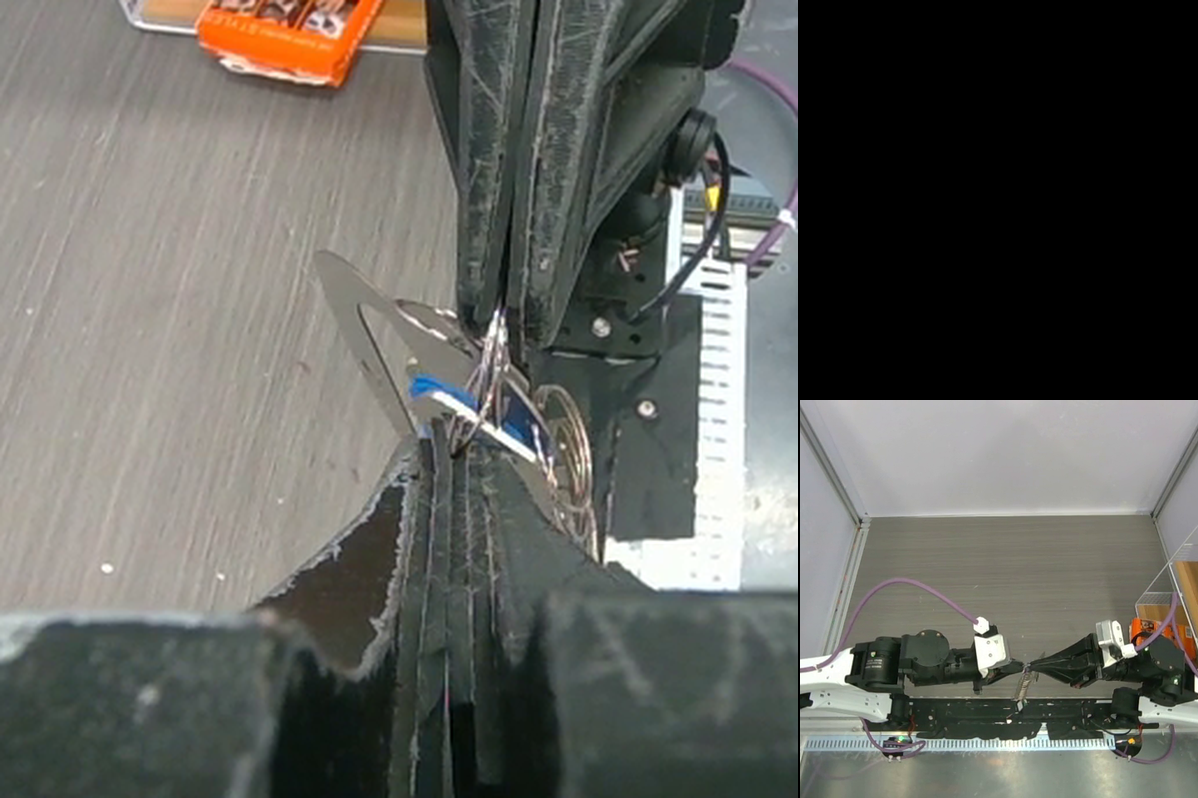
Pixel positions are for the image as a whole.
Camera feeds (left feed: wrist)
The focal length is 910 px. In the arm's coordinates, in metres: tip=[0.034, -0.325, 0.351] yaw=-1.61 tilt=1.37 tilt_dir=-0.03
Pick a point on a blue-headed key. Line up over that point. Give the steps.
Blue-headed key: pixel (469, 402)
Going straight down, the gripper lands at: (455, 461)
Gap right in the image: about 0.003 m
Gap up in the image: about 0.004 m
Image right, in the arm's axes = (cos(yaw), sin(yaw)) = (cos(-1.61), sin(-1.61)) = (-0.039, -0.999)
Image up, in the arm's axes = (-sin(yaw), cos(yaw)) = (0.999, -0.039)
Move = gap right * image right + gap up * image up = 0.003 * (-0.039, -0.999) + 0.004 * (0.999, -0.039) = (0.004, -0.003) m
Goal = tip + move = (0.034, -0.325) + (0.004, -0.003) = (0.038, -0.328) m
Length of the move = sqrt(0.004^2 + (-0.003)^2) = 0.005 m
Lined up before moving (within 0.02 m)? 0.005 < 0.02, so yes
